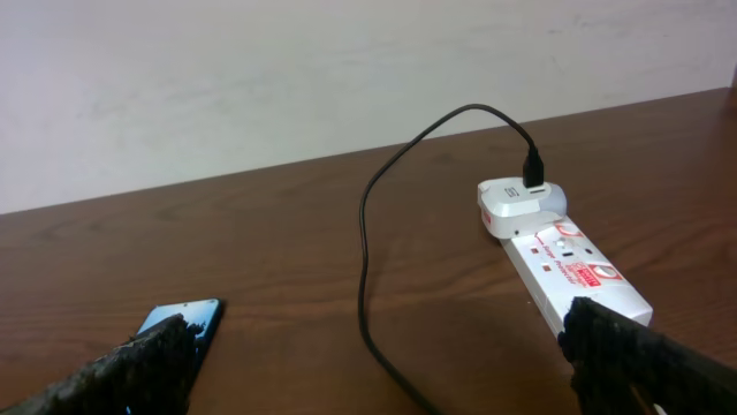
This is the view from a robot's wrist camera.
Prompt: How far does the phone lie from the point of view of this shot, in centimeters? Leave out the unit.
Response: 34.5

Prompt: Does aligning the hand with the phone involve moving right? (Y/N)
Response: N

